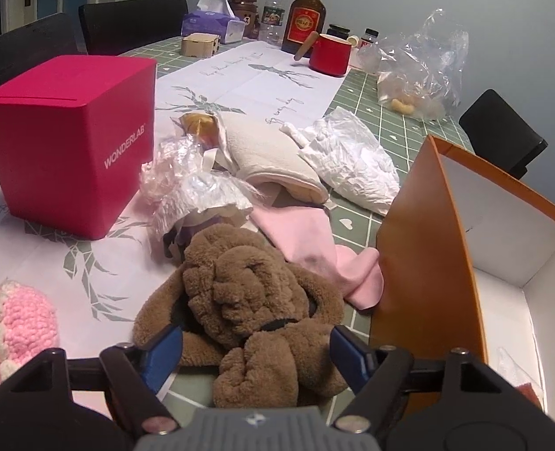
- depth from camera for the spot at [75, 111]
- Approximately 17 cm.
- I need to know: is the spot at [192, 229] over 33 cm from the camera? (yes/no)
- No.
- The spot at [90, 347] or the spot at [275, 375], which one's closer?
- The spot at [275, 375].
